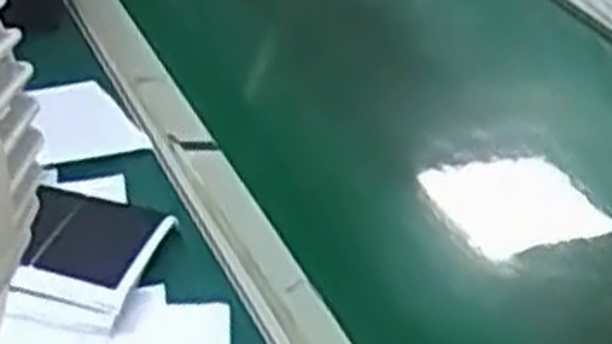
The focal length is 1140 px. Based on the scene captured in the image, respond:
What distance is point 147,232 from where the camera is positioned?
0.65 m

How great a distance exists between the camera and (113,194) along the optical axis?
2.278 feet

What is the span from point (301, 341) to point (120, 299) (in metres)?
0.10

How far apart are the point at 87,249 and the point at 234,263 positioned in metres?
0.08

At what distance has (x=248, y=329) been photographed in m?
0.61

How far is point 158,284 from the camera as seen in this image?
0.63 metres

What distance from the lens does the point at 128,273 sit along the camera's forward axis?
0.61m

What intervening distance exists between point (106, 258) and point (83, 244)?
0.02m

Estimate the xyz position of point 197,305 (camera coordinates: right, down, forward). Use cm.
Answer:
(-5.9, 7.3, 62.4)

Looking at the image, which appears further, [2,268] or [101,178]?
[101,178]

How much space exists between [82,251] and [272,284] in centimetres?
10.9

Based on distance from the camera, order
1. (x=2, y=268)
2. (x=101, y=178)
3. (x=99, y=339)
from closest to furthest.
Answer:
(x=2, y=268)
(x=99, y=339)
(x=101, y=178)

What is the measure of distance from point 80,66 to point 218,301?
30.3 centimetres

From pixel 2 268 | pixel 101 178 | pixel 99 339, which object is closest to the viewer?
pixel 2 268

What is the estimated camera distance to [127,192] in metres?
0.70

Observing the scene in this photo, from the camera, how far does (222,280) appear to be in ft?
2.10

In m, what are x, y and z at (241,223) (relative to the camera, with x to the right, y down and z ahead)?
(-0.039, 0.031, 0.687)

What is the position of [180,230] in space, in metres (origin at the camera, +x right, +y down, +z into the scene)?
(-0.073, 0.034, 0.660)

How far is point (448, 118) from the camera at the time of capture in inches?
113.80

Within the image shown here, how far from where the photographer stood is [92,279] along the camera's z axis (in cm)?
60.8

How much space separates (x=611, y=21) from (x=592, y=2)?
0.193ft
